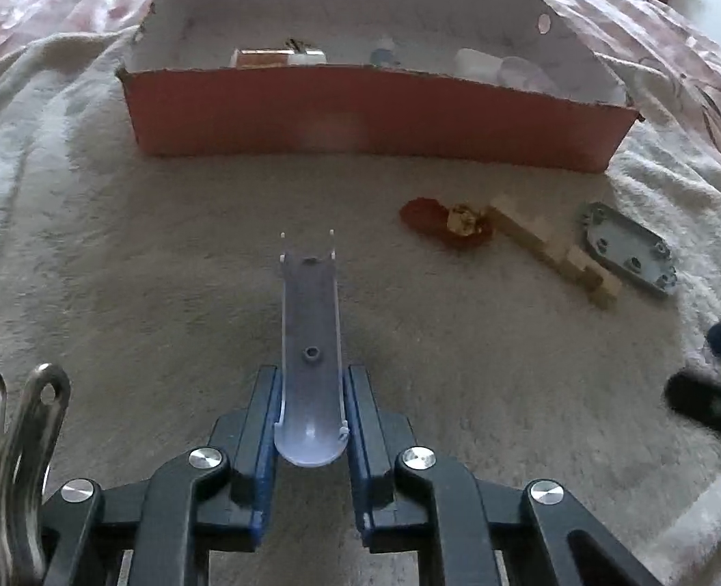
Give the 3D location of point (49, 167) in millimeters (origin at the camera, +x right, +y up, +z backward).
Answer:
(-153, 61, -160)

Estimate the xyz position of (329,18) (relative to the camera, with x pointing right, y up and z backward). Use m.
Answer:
(-0.019, 0.211, -0.274)

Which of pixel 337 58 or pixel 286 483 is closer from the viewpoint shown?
pixel 286 483

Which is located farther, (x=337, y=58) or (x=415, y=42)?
(x=415, y=42)

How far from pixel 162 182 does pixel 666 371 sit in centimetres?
25.7

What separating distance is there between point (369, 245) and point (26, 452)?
140mm

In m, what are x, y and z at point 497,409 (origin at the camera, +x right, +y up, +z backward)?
(0.050, -0.042, -0.143)

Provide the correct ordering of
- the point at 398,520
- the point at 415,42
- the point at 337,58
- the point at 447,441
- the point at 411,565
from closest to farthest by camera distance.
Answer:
the point at 398,520 < the point at 411,565 < the point at 447,441 < the point at 337,58 < the point at 415,42

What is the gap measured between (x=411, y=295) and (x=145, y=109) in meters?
0.138

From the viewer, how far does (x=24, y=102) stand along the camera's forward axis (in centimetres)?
18.2

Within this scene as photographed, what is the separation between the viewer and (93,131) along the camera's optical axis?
0.588ft

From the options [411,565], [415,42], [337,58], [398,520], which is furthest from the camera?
[415,42]

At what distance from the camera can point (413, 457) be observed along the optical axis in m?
0.082

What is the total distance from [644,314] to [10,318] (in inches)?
11.08

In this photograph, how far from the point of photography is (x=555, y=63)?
0.265m

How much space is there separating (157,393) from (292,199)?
0.097 meters

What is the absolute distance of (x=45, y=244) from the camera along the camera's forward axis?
13.8 cm

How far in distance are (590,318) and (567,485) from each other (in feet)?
0.247

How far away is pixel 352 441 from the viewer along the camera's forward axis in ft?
0.296

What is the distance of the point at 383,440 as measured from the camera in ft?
0.289

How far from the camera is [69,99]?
0.633 feet

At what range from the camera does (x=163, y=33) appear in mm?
188

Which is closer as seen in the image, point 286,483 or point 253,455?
point 253,455
